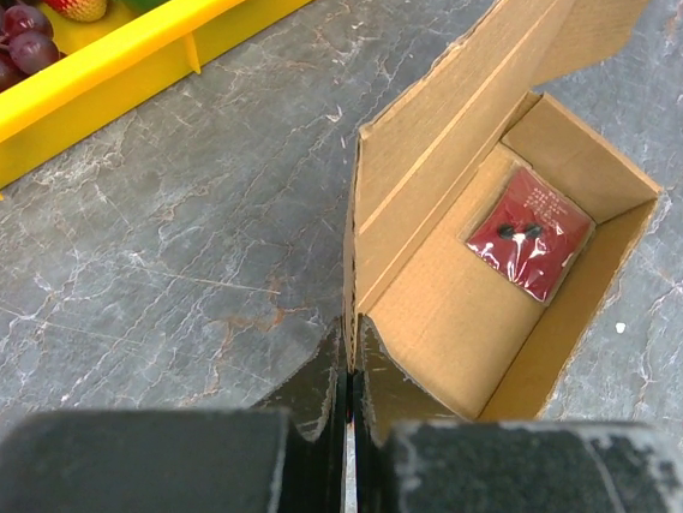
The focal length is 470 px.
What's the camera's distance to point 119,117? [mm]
276 mm
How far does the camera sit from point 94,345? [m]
0.241 m
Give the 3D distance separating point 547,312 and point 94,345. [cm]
25.3 cm
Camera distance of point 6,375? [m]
0.231 m
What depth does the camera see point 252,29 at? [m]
0.294 m
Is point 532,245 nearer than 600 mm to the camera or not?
yep
